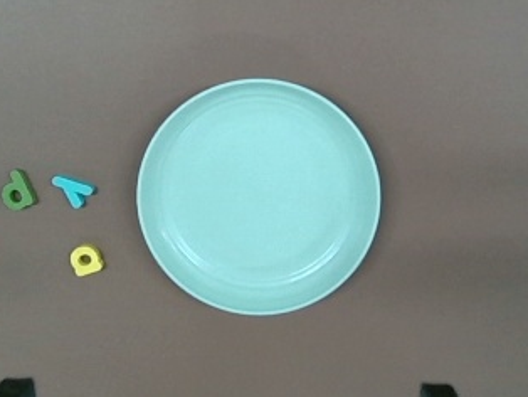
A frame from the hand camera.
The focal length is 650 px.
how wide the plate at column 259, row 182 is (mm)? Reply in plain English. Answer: To fit around the plate at column 259, row 182, the fingers should spread 198 millimetres.
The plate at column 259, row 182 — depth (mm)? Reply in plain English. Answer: The distance from the camera to the plate at column 259, row 182 is 549 millimetres.
